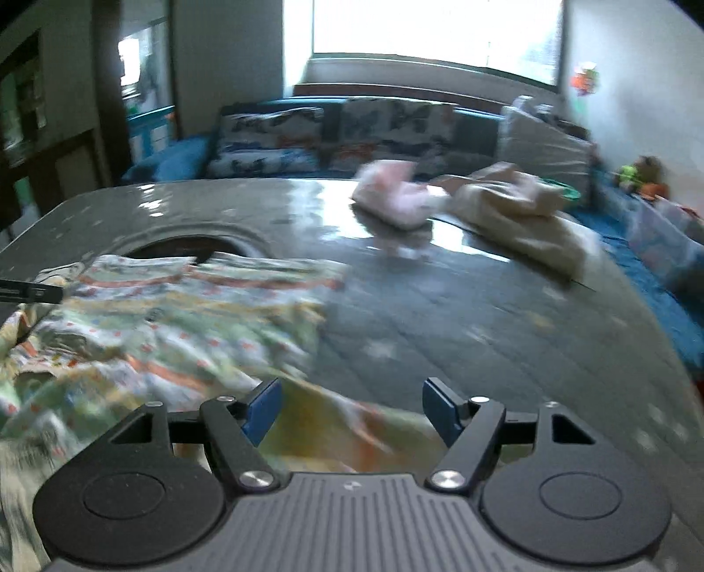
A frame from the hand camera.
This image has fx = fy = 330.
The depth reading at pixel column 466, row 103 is 1.823 metres.
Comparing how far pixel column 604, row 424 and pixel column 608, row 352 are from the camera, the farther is pixel column 608, row 352.
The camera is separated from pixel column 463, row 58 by 1.934 metres.
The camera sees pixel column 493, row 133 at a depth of 1.561 metres.
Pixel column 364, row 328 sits 0.270 metres from the camera.
